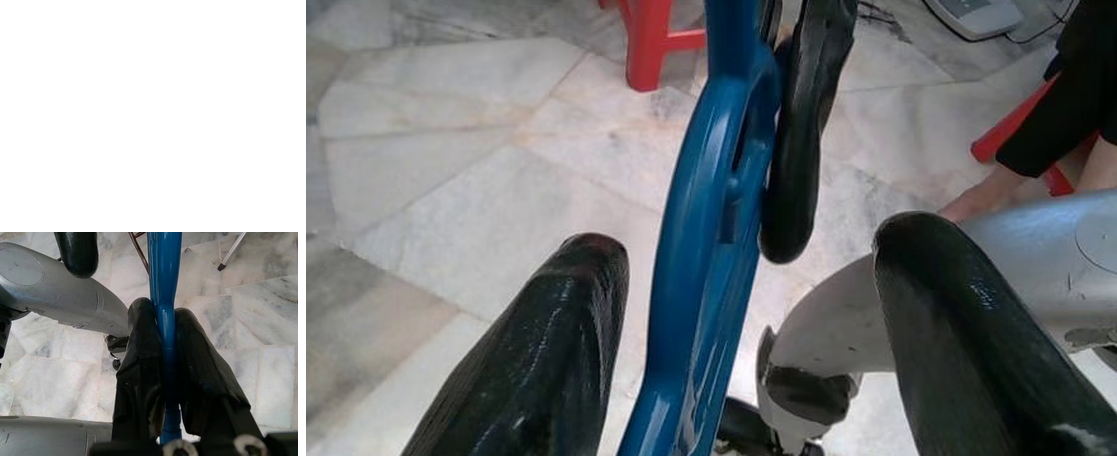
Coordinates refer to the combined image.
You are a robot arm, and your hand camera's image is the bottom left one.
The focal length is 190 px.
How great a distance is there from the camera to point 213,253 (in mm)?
1014

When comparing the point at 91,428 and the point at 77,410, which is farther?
the point at 77,410

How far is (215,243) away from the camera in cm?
104.2

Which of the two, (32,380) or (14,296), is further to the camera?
(32,380)

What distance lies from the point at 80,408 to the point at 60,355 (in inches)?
13.00

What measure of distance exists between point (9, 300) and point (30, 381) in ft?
3.193

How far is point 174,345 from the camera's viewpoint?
73 mm

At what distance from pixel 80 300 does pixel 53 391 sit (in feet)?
2.809

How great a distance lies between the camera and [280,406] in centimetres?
68.6

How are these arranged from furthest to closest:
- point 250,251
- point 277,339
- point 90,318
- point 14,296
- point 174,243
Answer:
point 250,251, point 277,339, point 90,318, point 14,296, point 174,243

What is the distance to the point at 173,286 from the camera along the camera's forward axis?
2.84 inches

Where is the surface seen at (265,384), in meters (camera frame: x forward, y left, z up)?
(0.727, -0.451, -0.163)

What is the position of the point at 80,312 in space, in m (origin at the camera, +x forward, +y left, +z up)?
(0.286, 0.103, 0.044)

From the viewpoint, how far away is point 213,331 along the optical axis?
85.7cm

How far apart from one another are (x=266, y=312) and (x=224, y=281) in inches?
9.45

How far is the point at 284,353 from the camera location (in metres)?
0.758

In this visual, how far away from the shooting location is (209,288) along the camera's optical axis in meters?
0.925
